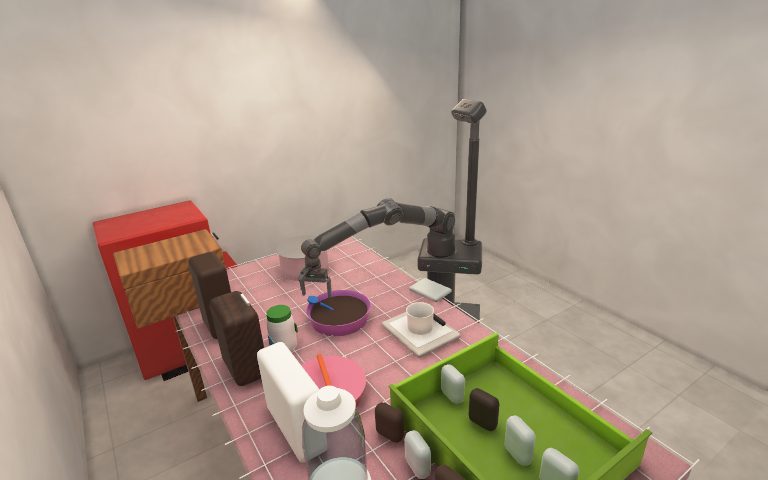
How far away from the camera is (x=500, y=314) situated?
3.36 metres

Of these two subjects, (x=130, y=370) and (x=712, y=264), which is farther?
(x=130, y=370)

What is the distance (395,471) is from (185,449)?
1.51m

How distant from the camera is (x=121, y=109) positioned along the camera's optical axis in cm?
264.6

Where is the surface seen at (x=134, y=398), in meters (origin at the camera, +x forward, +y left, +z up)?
(2.749, 1.481, -0.941)

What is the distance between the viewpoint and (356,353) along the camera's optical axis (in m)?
1.90

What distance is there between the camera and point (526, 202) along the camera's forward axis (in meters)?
3.69

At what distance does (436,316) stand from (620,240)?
175.1 cm

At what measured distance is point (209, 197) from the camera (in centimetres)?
309.7

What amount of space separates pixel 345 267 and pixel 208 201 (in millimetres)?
1178

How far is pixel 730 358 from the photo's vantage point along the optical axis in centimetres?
271.8

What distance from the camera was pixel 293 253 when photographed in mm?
2428

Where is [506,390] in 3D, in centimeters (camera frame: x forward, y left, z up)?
(166.6, -44.1, -54.2)

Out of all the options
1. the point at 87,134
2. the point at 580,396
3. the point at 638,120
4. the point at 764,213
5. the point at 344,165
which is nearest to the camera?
the point at 580,396

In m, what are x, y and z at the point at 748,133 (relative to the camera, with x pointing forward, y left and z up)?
(2.347, -1.847, 0.540)

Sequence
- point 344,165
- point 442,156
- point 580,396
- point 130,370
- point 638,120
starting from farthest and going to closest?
1. point 442,156
2. point 344,165
3. point 130,370
4. point 638,120
5. point 580,396

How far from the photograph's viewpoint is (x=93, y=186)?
2.70m

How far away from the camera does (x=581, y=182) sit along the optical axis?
10.592 ft

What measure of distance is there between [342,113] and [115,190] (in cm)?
159.3

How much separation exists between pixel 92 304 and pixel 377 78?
2484 mm

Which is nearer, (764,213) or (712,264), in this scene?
(764,213)

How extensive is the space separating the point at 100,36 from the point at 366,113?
1751mm

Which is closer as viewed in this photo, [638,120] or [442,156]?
[638,120]
